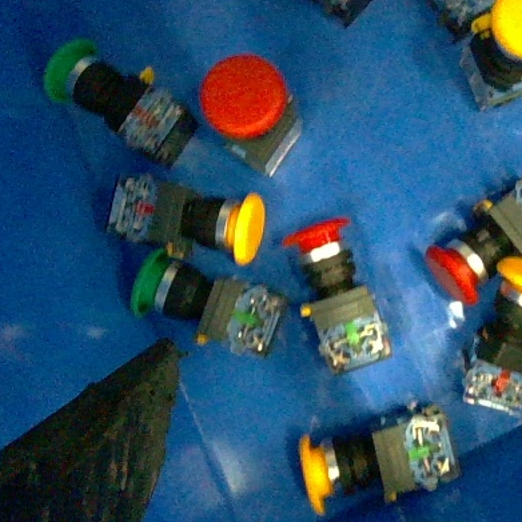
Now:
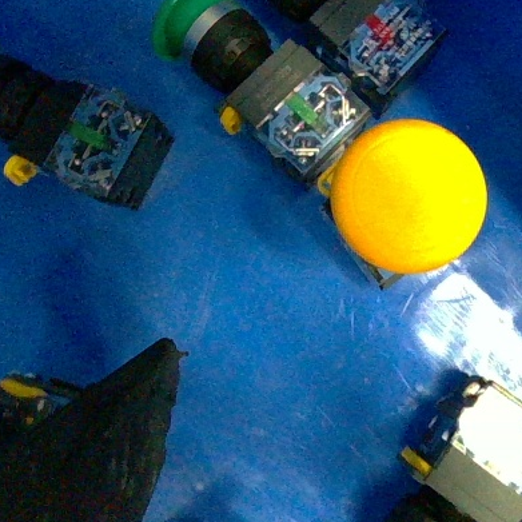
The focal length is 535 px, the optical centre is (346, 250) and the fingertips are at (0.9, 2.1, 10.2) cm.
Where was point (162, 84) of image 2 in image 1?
out of view
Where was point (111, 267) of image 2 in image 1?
[318, 57]
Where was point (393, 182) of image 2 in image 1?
out of view
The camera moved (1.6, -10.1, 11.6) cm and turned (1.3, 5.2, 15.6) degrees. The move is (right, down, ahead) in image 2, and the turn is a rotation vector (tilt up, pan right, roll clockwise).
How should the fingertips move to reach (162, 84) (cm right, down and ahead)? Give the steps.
Match in image 1: out of view, so can't triangulate
Estimated depth: about 20.7 cm
Right of the camera = (x - centre x) * depth / focal length = (162 - 346) * 20.7 / 535 = -7.1 cm
Down from the camera = (y - centre y) * depth / focal length = (84 - 250) * 20.7 / 535 = -6.4 cm
From the fingertips = (right, down, depth) - fingertips = (-7.1, -6.4, 20.7) - (0.9, 2.1, 10.2) = (-8.0, -8.5, 10.5) cm
Between the fingers? no
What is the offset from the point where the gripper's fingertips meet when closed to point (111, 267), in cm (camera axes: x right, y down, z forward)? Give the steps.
Match in image 1: (318, 57)
Lens distortion: small
With the camera's turn undone = (318, 57) rotated by (-1.3, -5.2, -15.6) degrees = (220, 89)
Disparity in y = 89 - 267 = -178 px
Pixels from centre = 89 - 250 = -161 px
Depth = (focal length * move down - pixels from centre * move ahead) / disparity = (535 * (-10.1) - (-161) * 11.6) / (-178) = (-5403.5 - (-1867.6)) / (-178) = -3535.9 / (-178) = 19.9 cm
Right of the camera = (x - centre x) * depth / focal length = (111 - 346) * 19.9 / 535 = -8.7 cm
Down from the camera = (y - centre y) * depth / focal length = (267 - 250) * 19.9 / 535 = 0.6 cm
From the fingertips = (right, down, depth) - fingertips = (-8.7, 0.6, 19.9) - (0.9, 2.1, 10.2) = (-9.6, -1.5, 9.7) cm
Between the fingers? no
